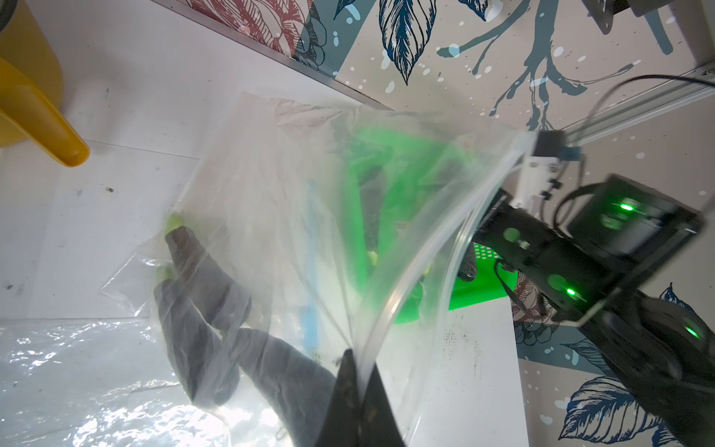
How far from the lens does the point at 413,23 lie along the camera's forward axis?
418 millimetres

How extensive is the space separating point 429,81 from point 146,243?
0.55 m

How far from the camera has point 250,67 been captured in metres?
0.40

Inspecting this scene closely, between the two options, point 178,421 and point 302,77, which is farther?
point 302,77

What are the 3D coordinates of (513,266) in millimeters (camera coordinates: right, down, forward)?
(178, 51, 283)

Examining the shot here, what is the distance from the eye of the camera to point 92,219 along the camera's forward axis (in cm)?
26.5

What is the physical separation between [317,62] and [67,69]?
0.34 metres

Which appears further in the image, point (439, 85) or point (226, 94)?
point (439, 85)

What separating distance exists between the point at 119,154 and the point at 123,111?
0.169 ft

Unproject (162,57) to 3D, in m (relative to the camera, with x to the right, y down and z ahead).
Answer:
(-0.260, -0.202, 0.336)

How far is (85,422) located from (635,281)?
1.633 feet

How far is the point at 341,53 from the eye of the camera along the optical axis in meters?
0.47

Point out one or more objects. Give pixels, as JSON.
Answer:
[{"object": "zip-top bag", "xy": [270, 174]}]

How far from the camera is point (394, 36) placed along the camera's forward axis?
17.26 inches

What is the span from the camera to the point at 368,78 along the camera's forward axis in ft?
1.69

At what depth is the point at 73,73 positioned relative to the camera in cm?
28.4

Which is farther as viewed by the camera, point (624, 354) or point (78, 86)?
point (78, 86)

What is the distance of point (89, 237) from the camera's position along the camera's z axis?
262 millimetres
